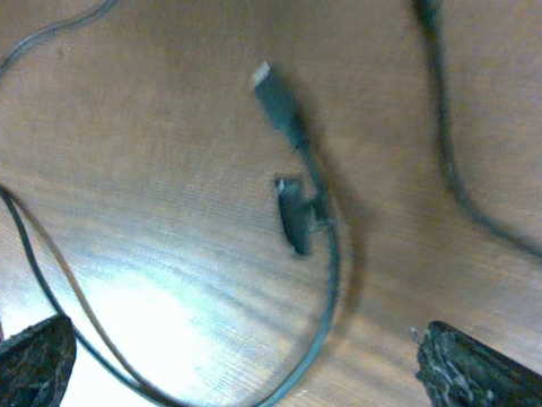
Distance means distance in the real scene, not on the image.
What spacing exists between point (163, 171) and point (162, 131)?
0.066 feet

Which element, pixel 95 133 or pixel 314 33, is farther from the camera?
pixel 95 133

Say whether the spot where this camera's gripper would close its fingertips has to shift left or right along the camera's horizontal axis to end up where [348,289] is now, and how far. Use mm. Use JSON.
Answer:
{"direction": "right", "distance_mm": 34}

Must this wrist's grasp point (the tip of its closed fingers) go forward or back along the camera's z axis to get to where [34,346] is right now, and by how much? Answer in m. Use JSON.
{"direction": "back", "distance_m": 0.020}

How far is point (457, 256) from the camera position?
0.125 meters

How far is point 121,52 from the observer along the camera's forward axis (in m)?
0.198

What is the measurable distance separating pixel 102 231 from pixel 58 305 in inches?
2.25

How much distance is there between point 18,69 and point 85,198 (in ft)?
0.382

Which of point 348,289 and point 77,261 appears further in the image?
point 77,261

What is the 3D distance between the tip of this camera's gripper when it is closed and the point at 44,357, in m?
0.048

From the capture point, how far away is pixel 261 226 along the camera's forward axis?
15.5 cm

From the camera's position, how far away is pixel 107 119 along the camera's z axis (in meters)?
0.199

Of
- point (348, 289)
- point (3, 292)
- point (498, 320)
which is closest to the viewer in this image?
point (498, 320)

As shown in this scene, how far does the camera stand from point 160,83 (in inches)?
7.24

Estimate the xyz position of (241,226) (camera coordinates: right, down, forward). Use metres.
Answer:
(-0.013, 0.010, 0.160)

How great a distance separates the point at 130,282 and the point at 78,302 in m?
0.043

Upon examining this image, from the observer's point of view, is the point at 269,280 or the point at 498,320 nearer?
the point at 498,320

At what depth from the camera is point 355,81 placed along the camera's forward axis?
0.142m

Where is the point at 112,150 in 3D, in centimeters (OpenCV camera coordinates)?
(-8.7, -2.9, 19.6)

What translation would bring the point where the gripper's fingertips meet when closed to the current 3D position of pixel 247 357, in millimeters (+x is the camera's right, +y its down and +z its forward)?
(-5, 31, 60)

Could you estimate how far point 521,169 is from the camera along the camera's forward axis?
4.67 inches

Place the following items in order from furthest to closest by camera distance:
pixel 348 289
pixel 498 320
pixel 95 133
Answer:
1. pixel 95 133
2. pixel 348 289
3. pixel 498 320

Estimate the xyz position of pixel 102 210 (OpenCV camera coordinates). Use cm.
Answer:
(-9.3, 0.4, 19.7)

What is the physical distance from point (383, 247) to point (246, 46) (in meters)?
0.104

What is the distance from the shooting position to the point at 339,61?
5.72 inches

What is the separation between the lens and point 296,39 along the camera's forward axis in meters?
0.154

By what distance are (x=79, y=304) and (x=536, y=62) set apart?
0.762 feet
